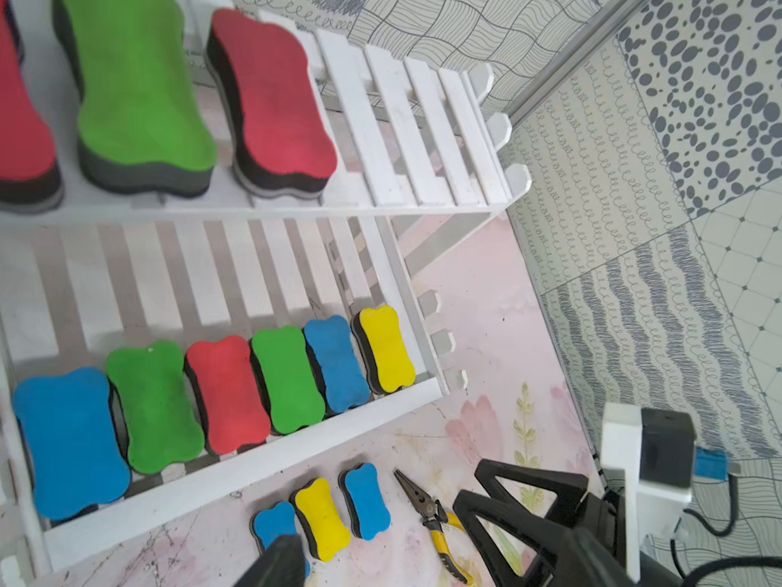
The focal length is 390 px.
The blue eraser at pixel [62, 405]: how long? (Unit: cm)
6.7 cm
